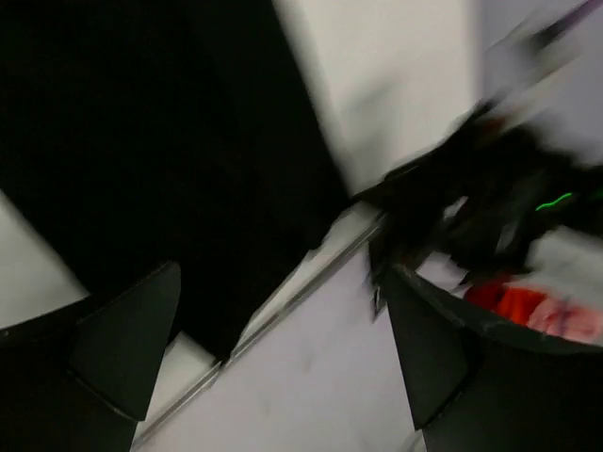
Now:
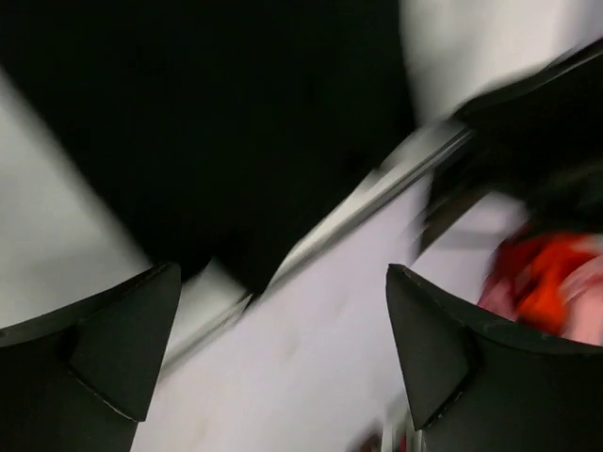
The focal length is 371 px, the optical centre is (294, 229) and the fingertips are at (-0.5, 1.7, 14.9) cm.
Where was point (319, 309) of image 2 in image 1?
[288, 368]
